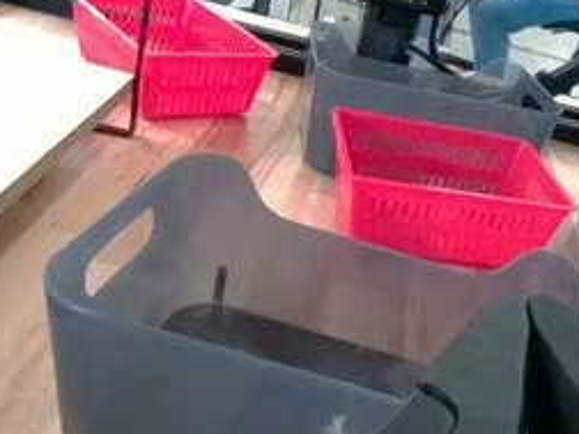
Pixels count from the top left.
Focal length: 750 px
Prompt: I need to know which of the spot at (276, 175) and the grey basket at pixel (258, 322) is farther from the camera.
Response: spot at (276, 175)

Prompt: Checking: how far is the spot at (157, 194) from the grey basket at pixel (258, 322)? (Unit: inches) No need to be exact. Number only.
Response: 4

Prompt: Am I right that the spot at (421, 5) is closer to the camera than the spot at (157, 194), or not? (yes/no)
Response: no

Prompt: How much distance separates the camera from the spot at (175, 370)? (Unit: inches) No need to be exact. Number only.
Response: 10

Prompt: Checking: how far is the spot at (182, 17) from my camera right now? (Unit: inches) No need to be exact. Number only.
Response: 27

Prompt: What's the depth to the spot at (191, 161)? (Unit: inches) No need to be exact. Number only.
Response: 14

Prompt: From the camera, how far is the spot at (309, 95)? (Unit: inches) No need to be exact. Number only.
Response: 23

